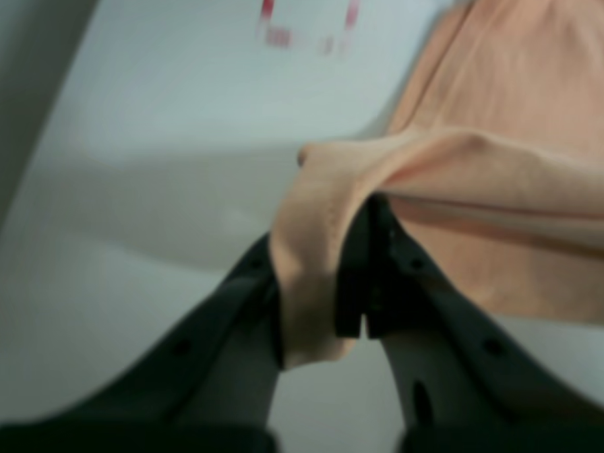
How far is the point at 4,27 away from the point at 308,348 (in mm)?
420

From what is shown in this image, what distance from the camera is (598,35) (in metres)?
0.248

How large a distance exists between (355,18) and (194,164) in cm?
18.0

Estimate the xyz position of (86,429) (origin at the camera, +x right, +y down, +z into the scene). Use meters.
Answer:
(-0.024, 0.023, 0.043)

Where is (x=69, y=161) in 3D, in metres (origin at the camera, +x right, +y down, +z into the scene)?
(-0.176, -0.050, 0.294)

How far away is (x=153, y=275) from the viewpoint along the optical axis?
0.264m

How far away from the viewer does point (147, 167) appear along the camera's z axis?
11.22 inches

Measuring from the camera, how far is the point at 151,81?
0.305 m

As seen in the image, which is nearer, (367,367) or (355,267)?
(355,267)

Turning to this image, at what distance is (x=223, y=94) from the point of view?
0.293m

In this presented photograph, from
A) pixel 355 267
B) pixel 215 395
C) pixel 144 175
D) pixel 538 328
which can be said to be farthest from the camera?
pixel 144 175

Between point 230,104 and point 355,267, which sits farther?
point 230,104

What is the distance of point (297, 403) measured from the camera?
0.755ft

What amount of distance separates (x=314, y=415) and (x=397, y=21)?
1.006 ft

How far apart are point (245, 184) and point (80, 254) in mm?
127

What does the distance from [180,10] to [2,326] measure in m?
0.279

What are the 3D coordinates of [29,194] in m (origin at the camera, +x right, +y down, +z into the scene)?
(-0.202, -0.024, 0.291)

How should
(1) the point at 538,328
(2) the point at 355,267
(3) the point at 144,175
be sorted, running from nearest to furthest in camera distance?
(2) the point at 355,267 < (1) the point at 538,328 < (3) the point at 144,175

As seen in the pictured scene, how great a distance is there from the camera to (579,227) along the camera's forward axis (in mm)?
206

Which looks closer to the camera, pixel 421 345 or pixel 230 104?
pixel 421 345

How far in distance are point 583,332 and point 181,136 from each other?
314mm

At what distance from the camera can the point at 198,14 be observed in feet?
1.043

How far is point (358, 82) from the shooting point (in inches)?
11.07
